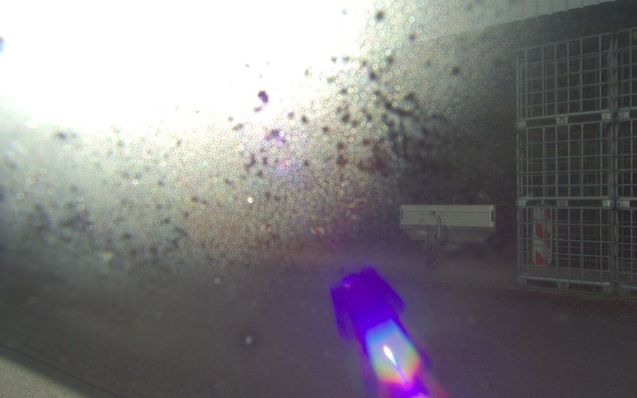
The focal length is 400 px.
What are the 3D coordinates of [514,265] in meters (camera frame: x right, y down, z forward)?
(3.83, 1.26, 7.97)

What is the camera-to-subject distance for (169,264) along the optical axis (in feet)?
28.2

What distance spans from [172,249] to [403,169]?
12.8m

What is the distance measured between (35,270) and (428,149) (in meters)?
17.9

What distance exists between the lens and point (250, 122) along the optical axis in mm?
19217

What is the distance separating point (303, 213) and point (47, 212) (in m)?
11.5

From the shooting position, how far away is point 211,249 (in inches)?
409

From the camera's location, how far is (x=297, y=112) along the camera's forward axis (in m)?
17.3

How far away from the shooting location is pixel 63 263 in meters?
8.67

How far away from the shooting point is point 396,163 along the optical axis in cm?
2203

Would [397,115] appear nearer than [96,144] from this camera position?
Yes

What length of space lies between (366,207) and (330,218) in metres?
1.65

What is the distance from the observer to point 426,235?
27.5 feet

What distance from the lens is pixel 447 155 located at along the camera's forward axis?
67.9 ft

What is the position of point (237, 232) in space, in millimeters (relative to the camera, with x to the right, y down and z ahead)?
(-2134, 850, 10531)

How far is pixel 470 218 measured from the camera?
312 inches

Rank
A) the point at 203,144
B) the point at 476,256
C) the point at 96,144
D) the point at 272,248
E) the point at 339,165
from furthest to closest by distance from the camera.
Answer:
1. the point at 96,144
2. the point at 203,144
3. the point at 339,165
4. the point at 272,248
5. the point at 476,256

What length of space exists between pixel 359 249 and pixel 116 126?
16640 mm

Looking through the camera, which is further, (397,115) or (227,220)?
(397,115)

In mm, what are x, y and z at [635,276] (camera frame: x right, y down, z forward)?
(4184, 984, 5409)

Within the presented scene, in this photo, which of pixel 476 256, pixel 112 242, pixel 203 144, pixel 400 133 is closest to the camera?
pixel 476 256

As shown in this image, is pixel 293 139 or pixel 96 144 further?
pixel 96 144

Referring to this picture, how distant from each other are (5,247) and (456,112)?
635 inches
